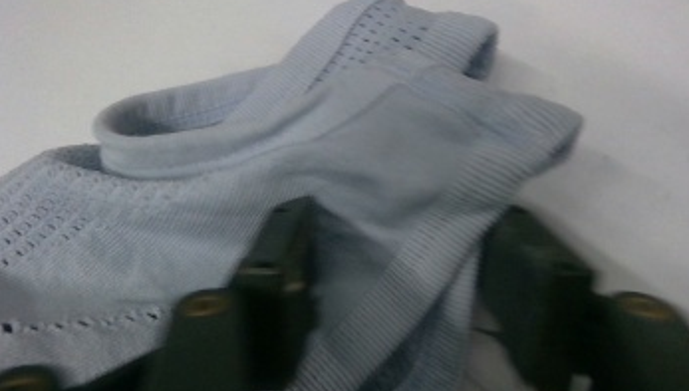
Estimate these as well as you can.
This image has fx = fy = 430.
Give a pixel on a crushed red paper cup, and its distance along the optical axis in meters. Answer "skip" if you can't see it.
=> skip
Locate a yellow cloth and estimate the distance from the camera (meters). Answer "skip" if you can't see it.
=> skip
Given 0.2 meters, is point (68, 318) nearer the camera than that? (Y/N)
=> Y
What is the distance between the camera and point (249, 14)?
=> 0.17 meters
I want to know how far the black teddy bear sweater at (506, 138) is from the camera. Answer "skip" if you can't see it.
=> skip
